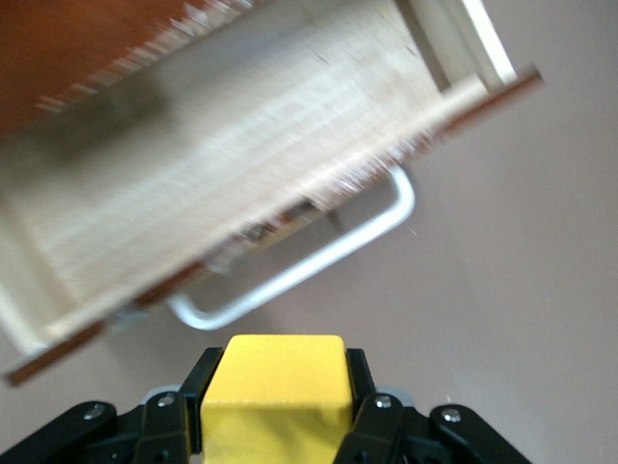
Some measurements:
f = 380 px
Estimate the real-world distance between pixel (x=448, y=323) and pixel (x=356, y=412). Close to 31.9 cm.
Please determine how far apart pixel (x=20, y=230) and pixel (x=115, y=184) are. The distance is about 6.9 cm.
camera to pixel (x=356, y=412) distance pls The depth is 11.9 cm.
